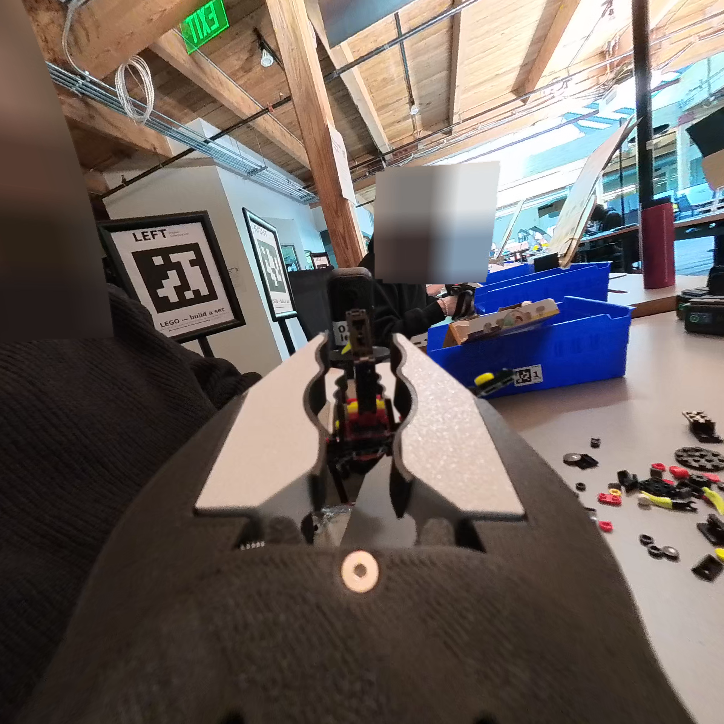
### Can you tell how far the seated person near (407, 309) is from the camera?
Approximately 1.052m.

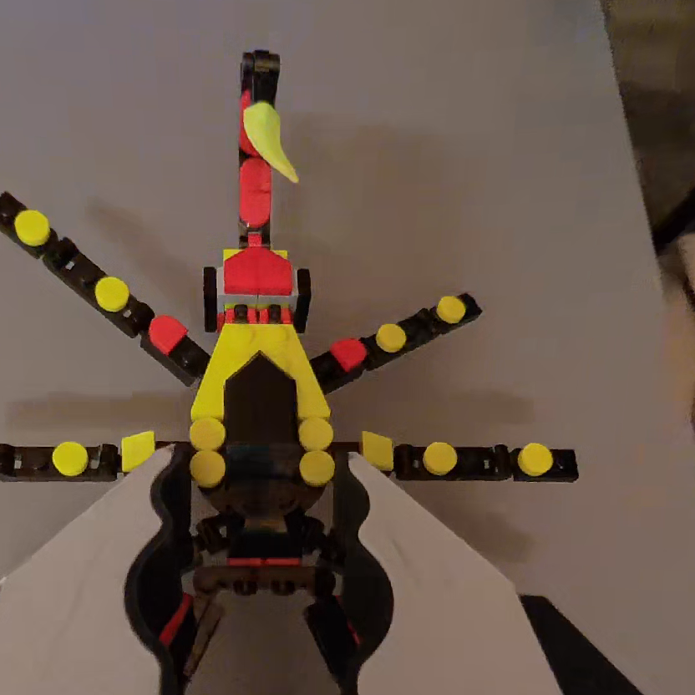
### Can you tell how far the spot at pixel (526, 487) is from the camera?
Approximately 0.219m.

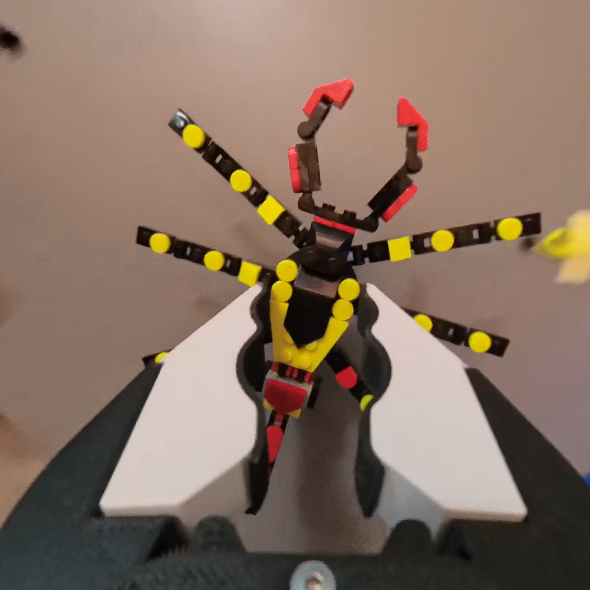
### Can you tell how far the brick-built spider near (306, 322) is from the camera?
Approximately 0.145m.

